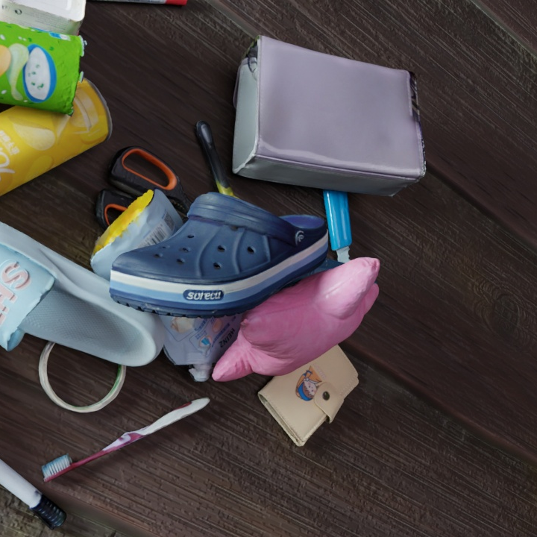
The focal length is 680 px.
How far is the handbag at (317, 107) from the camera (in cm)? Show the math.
Edges: (234, 124), (420, 123)
Physical size across the view ≈ 20.9 cm
Size in pixels = √((420 − 234)² + (124 − 123)²) = 186 px
Depth = focal length × physical size ÷ size in pixels = 680 × 20.9 ÷ 186 = 76.4 cm
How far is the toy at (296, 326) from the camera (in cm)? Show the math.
Edges: (211, 375), (378, 285)
Physical size across the view ≈ 18.3 cm
Size in pixels = √((378 − 211)² + (375 − 285)²) = 190 px
Depth = focal length × physical size ÷ size in pixels = 680 × 18.3 ÷ 190 = 65.5 cm
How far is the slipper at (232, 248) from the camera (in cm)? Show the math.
Edges: (115, 259), (326, 259)
Physical size across the view ≈ 19.1 cm
Size in pixels = 326 − 115 = 211 px
Depth = focal length × physical size ÷ size in pixels = 680 × 19.1 ÷ 211 = 61.6 cm
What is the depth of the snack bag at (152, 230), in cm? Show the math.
Edges: (116, 218), (228, 348)
Physical size across the view ≈ 16.9 cm
Size in pixels = √((228 − 116)² + (348 − 218)²) = 172 px
Depth = focal length × physical size ÷ size in pixels = 680 × 16.9 ÷ 172 = 66.8 cm
